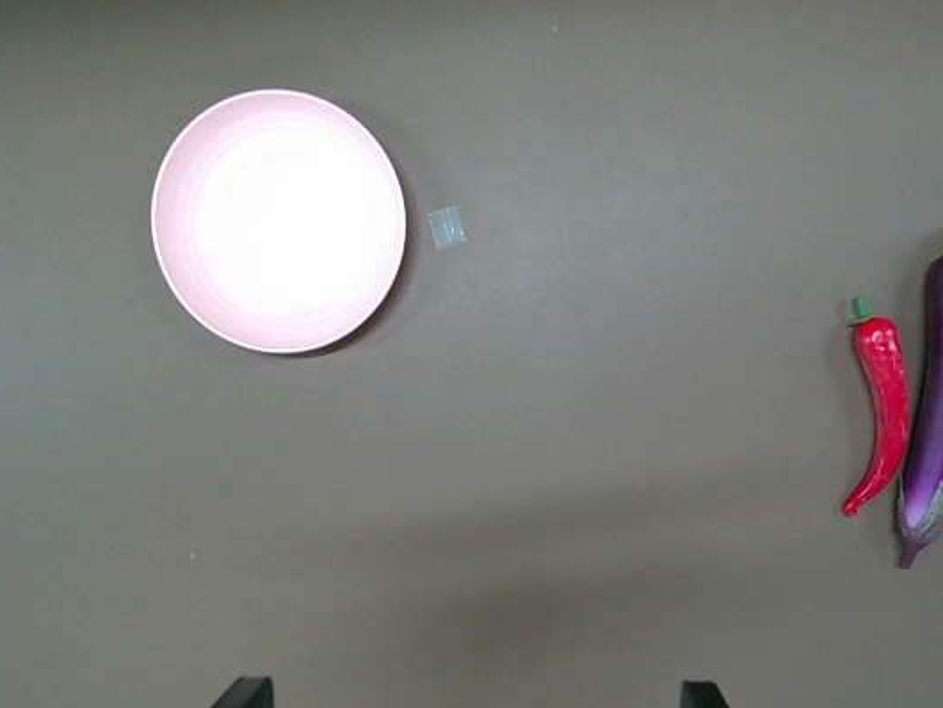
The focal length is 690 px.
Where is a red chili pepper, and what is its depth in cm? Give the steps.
Location: (876, 333)
Edge pixels: (874, 495), (885, 319)
Size in the image = √((885 − 874)² + (495 − 319)²) = 176 px
Physical size ≈ 14.0 cm
Depth = focal length × physical size ÷ size in the image = 690 × 14.0 ÷ 176 = 54.9 cm
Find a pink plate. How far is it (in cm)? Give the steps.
Location: (278, 221)
Edge pixels: (278, 91), (278, 351)
Size in the image = 351 − 91 = 260 px
Physical size ≈ 19.8 cm
Depth = focal length × physical size ÷ size in the image = 690 × 19.8 ÷ 260 = 52.5 cm
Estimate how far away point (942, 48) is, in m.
0.525
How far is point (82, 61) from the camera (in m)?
0.542
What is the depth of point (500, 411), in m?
0.565
